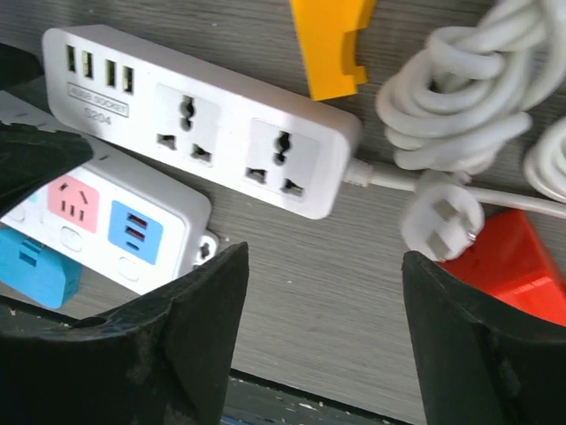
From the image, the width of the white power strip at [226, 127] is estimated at 5 cm.
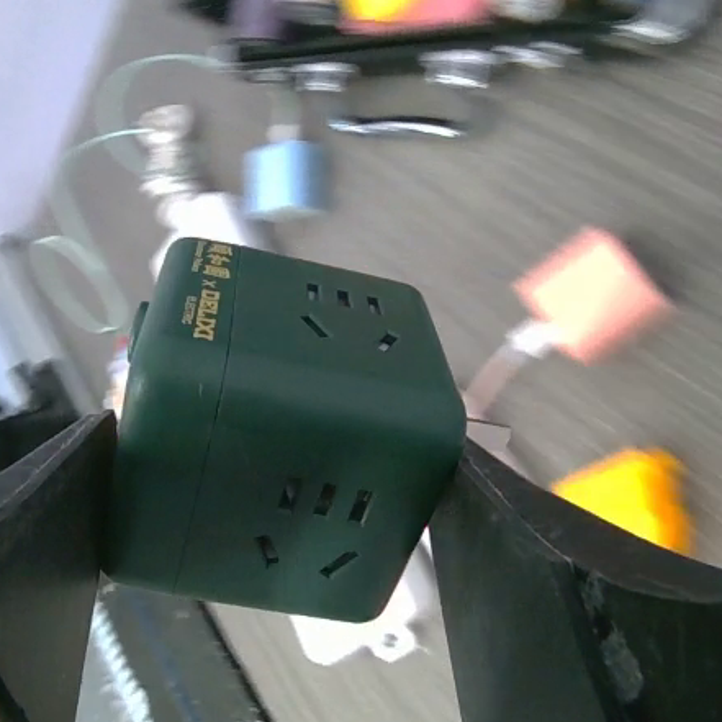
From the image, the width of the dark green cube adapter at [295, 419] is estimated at 6 cm.
